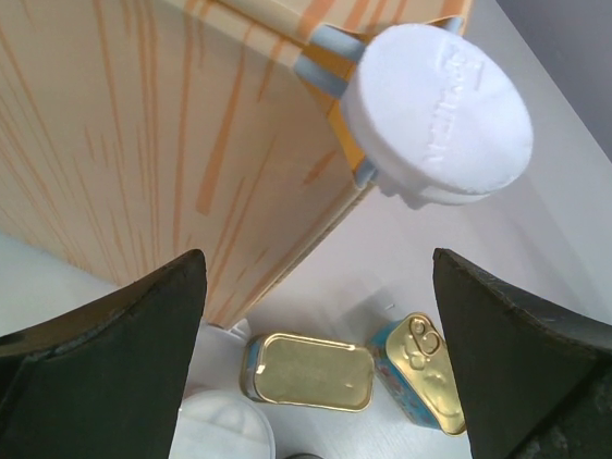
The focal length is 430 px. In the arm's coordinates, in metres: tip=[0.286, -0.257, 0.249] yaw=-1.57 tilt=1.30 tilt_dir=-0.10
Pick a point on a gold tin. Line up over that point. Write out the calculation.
Gold tin: pixel (291, 369)
Spot straight below the gripper: (225, 339)
Offset right in the picture ≈ 0.045 m
Offset up in the picture ≈ -0.026 m
Picture right, in the arm's axes = (cos(yaw), sin(yaw)) = (cos(-1.57), sin(-1.57)) = (0.001, -1.000)
Picture up, in the arm's axes = (-sin(yaw), cos(yaw)) = (1.000, 0.001)
Move = offset right * picture right + offset up * picture up = 0.045 * (0.001, -1.000) + (-0.026) * (1.000, 0.001) = (-0.026, -0.045) m
Goal = tip + move = (0.286, -0.257) + (-0.026, -0.045) = (0.260, -0.302) m
Length of the move = sqrt((-0.026)^2 + (-0.045)^2) = 0.052 m
Lined up to begin with (within 0.02 m)? 0.052 >= 0.02, so no
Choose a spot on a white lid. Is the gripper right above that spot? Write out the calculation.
White lid: pixel (223, 432)
Spot straight below the gripper: (225, 339)
Offset right in the picture ≈ -0.012 m
Offset up in the picture ≈ -0.062 m
Picture right, in the arm's axes = (cos(yaw), sin(yaw)) = (cos(-1.57), sin(-1.57)) = (0.001, -1.000)
Picture up, in the arm's axes = (-sin(yaw), cos(yaw)) = (1.000, 0.001)
Move = offset right * picture right + offset up * picture up = -0.012 * (0.001, -1.000) + (-0.062) * (1.000, 0.001) = (-0.062, 0.012) m
Goal = tip + move = (0.286, -0.257) + (-0.062, 0.012) = (0.224, -0.245) m
Length of the move = sqrt((-0.062)^2 + 0.012^2) = 0.063 m
Lined up (within 0.02 m)? 0.063 >= 0.02, so no
